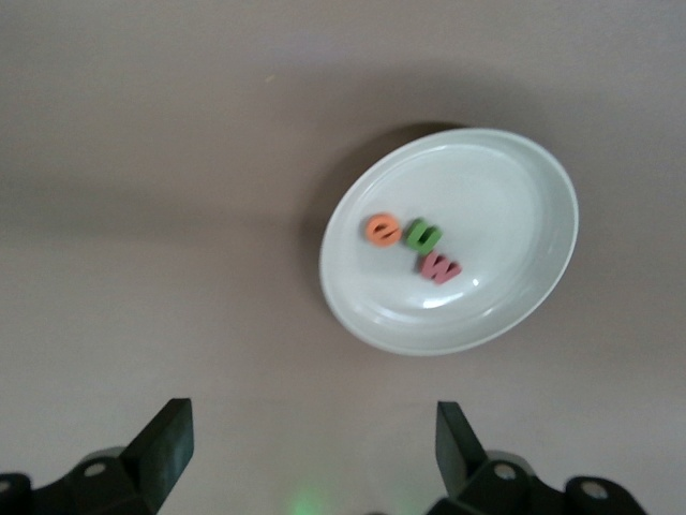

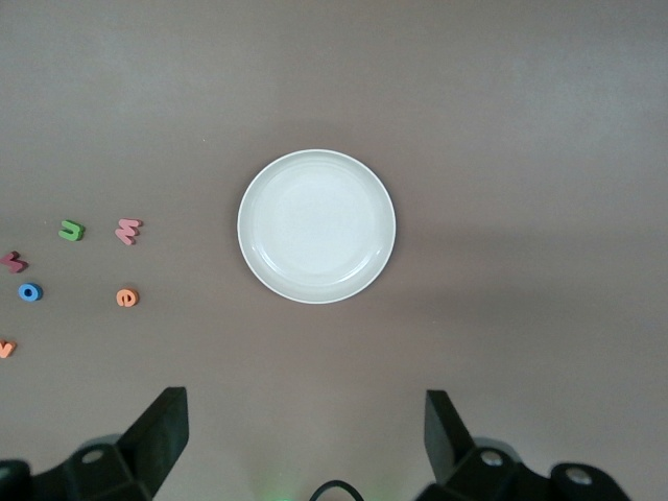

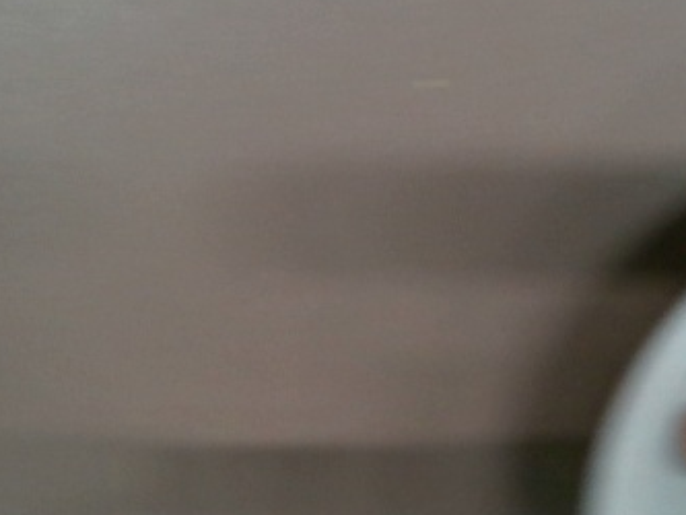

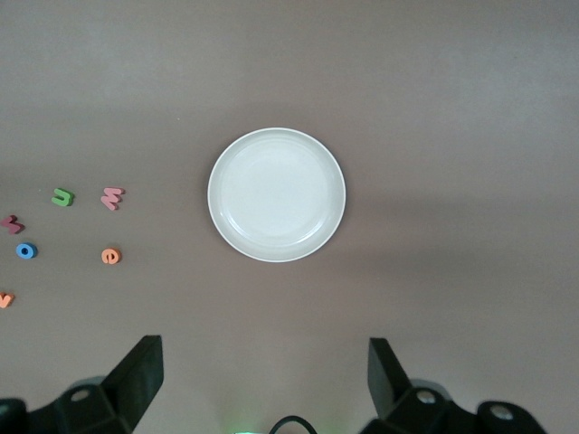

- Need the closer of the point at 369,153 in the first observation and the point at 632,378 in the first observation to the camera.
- It's the point at 369,153 in the first observation.
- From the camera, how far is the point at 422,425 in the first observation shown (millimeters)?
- 464 millimetres or so.
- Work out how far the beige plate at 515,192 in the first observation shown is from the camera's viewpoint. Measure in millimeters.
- It's roughly 313 millimetres from the lens.
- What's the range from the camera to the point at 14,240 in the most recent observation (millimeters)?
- About 540 millimetres from the camera.
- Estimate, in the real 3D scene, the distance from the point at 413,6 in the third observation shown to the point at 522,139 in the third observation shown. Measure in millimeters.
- Around 43 millimetres, point to point.
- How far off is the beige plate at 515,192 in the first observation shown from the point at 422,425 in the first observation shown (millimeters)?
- Somewhere around 284 millimetres.
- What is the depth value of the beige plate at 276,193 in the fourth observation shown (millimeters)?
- Roughly 525 millimetres.
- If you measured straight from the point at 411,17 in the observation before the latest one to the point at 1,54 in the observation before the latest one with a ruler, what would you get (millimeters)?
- Roughly 103 millimetres in a straight line.
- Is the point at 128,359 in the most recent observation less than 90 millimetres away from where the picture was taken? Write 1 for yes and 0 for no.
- 0
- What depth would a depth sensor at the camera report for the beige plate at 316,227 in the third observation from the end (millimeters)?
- The depth is 529 millimetres.
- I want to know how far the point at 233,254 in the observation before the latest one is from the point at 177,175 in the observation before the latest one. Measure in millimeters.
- Somewhere around 25 millimetres.
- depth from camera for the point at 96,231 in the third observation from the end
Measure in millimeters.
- Close to 528 millimetres.
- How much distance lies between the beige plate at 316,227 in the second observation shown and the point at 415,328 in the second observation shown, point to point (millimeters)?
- The distance is about 203 millimetres.
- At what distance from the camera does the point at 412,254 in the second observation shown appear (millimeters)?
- That's 546 millimetres.
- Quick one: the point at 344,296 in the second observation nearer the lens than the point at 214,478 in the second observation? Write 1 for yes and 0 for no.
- 1
